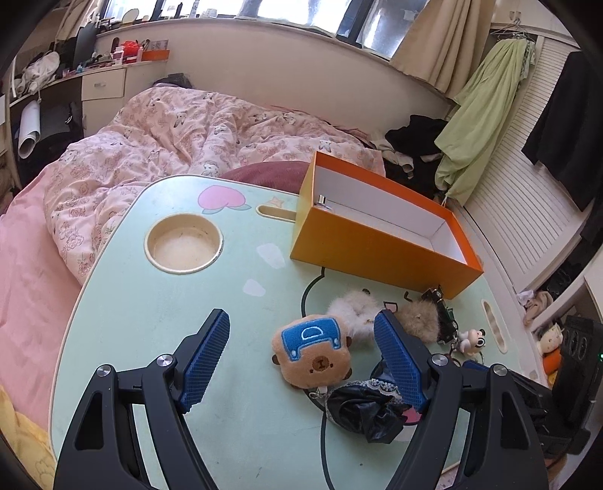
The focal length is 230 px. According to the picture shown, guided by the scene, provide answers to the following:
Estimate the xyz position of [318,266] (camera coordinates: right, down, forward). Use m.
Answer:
(0.019, 0.014, 0.239)

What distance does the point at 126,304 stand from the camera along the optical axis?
0.14 metres

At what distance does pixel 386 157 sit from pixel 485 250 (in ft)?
2.43

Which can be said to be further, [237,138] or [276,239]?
[237,138]

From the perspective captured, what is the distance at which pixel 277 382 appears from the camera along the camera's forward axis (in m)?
0.15

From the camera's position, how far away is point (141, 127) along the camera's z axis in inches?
25.44

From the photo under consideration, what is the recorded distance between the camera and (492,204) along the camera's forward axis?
80.6cm

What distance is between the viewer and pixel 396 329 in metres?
0.09

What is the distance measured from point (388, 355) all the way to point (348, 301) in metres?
0.10

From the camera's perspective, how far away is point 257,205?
0.28 metres

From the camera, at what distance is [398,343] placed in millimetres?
85

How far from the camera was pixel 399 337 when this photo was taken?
0.287 ft

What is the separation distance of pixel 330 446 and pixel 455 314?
0.798 ft

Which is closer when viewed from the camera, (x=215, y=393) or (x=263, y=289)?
(x=215, y=393)

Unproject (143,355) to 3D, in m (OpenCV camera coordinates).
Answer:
(-0.113, 0.074, 0.126)

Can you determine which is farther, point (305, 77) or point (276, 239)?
point (305, 77)

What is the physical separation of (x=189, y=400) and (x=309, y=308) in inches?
5.88

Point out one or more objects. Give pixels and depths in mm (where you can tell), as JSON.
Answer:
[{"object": "brown bear plush", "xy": [315, 352], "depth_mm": 142}, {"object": "crumpled black lace-trimmed cloth", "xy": [362, 409]}]
